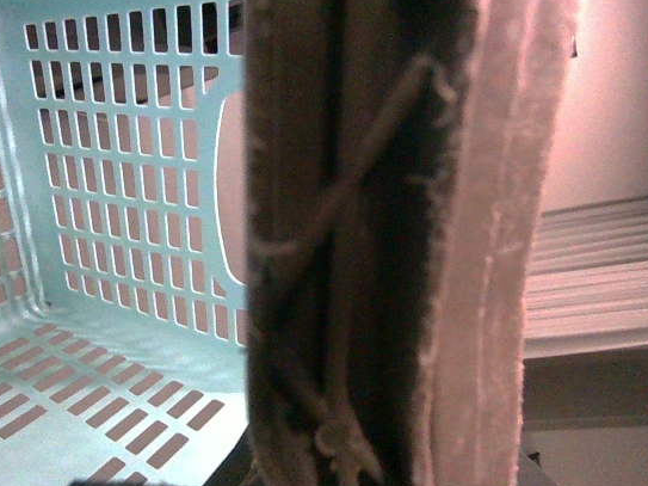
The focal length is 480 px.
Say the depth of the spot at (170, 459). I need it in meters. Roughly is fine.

I'd say 0.25 m.

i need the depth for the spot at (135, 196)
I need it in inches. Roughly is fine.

That's 12 in.

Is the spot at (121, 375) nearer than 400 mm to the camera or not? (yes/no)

yes

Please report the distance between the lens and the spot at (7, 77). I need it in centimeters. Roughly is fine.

Estimated at 30 cm.

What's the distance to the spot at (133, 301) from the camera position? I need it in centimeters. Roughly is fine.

It's roughly 34 cm from the lens.

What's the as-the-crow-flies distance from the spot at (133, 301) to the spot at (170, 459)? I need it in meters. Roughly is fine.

Estimated: 0.13 m.

